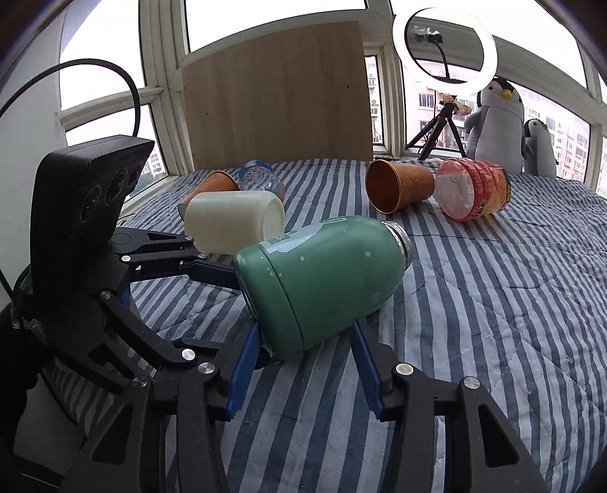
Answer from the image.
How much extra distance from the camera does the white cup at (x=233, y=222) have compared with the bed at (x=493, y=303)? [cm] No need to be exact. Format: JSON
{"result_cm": 7}
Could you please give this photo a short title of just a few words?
Robot gripper among tipped-over containers
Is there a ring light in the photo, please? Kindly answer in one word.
Yes
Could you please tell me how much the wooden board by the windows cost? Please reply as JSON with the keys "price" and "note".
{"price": null, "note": "The price of the wooden board can't be told from the photo."}
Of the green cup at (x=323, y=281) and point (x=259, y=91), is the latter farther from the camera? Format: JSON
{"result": true}
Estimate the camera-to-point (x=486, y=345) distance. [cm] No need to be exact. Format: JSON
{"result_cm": 13}
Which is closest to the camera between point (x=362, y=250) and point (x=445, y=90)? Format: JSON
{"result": "point (x=362, y=250)"}
